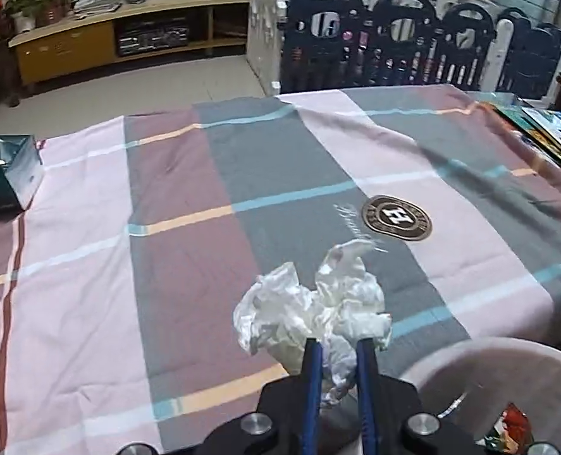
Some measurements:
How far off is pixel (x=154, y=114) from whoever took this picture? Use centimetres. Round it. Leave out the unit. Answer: 61
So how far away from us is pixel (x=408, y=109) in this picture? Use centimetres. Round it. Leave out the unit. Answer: 66
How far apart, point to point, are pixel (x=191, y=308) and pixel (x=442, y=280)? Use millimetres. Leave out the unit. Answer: 242
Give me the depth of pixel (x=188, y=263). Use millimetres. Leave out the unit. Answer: 372
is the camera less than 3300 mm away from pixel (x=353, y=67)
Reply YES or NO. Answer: YES.
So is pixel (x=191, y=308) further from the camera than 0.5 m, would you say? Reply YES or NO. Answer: NO.
